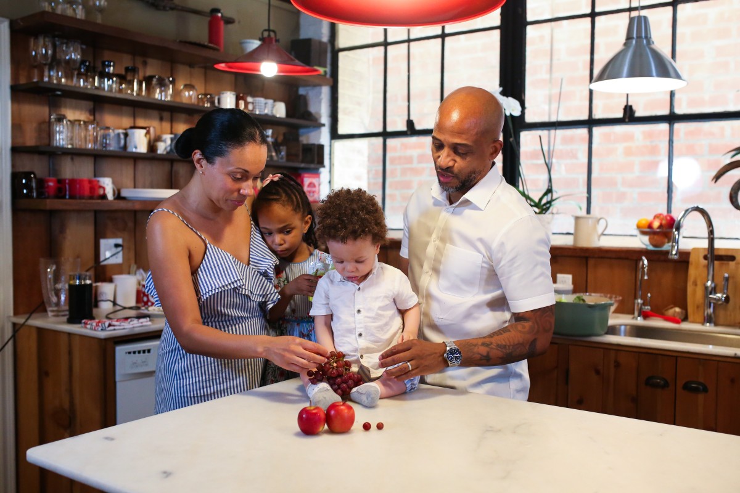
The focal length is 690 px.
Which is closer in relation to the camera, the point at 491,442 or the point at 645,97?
the point at 491,442

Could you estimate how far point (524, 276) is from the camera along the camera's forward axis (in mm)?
1844

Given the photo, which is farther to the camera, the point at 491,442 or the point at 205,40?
the point at 205,40

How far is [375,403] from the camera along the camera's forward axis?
1.65 metres

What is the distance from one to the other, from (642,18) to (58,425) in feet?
11.0

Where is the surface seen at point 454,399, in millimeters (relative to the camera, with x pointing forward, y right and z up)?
(1730, 213, -384)

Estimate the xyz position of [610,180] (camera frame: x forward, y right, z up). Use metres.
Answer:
(3.90, 1.36, 0.37)

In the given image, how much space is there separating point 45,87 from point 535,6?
2.79m

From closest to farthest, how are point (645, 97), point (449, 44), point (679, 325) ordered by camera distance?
1. point (679, 325)
2. point (645, 97)
3. point (449, 44)

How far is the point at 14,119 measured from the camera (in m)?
3.44

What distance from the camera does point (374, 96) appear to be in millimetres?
4977

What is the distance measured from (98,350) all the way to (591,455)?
2.49 metres

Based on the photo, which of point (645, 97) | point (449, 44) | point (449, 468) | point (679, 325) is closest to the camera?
point (449, 468)

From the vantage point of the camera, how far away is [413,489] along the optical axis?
1.18m

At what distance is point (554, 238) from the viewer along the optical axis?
159 inches

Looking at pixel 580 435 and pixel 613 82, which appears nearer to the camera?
pixel 580 435

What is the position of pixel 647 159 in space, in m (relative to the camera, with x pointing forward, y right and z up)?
(3.80, 1.53, 0.48)

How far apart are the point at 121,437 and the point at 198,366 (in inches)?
19.0

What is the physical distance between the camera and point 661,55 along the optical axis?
3.01 metres

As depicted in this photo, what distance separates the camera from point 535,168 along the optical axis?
4.17 metres

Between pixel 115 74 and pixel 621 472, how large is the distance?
11.0ft

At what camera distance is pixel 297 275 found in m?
2.22

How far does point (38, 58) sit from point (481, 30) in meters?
2.59
